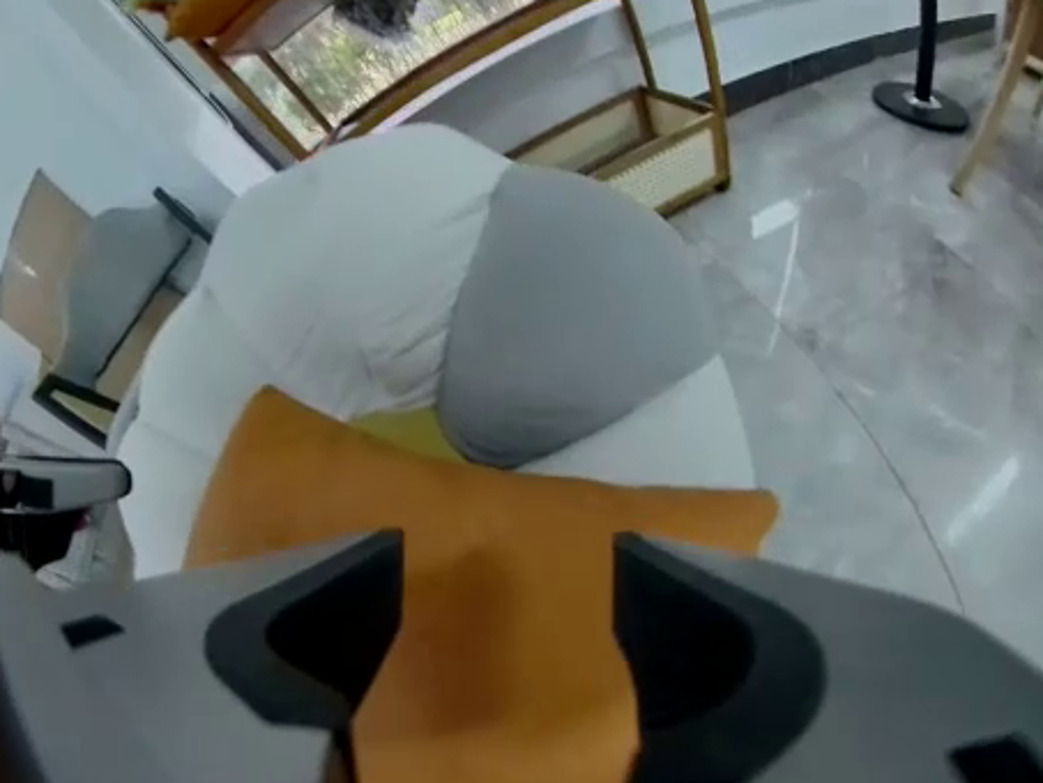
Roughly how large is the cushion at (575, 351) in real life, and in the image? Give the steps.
Real span ≈ 25.1 cm
Opposite edges: (539, 456), (630, 198)
Apparent span = √((630 − 539)² + (456 − 198)²) = 274 px
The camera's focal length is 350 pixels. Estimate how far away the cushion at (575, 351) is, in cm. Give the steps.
Depth = focal length × real span / apparent span = 350 × 25.1 / 274 = 32.1 cm
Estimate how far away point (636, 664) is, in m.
0.07
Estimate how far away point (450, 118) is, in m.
0.67
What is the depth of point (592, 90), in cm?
66.6
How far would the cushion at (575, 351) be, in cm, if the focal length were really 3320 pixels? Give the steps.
Depth = focal length × real span / apparent span = 3320 × 25.1 / 274 = 304.1 cm
